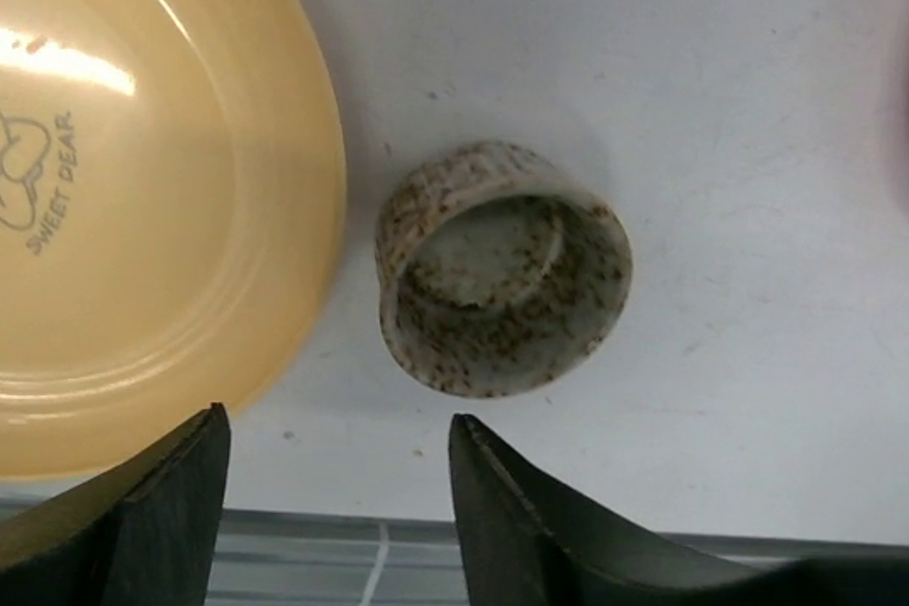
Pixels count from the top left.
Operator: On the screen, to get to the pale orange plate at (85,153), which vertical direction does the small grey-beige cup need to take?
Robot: Up.
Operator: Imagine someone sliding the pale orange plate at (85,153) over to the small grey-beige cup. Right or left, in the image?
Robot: Right.
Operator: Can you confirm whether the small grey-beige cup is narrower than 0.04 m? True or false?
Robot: False.
